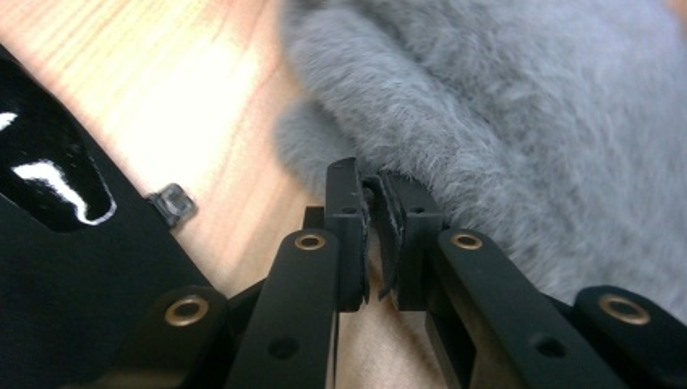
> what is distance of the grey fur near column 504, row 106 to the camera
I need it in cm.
around 9.9 centimeters
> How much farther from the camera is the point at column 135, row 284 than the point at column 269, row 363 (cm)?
around 5.2 centimeters
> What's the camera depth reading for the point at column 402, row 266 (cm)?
around 8.4 centimeters
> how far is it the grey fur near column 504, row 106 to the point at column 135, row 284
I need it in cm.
around 11.6 centimeters
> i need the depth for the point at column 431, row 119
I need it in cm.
around 9.7 centimeters
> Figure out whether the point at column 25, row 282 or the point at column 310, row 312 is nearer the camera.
the point at column 310, row 312
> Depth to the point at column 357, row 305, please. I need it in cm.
around 8.5 centimeters
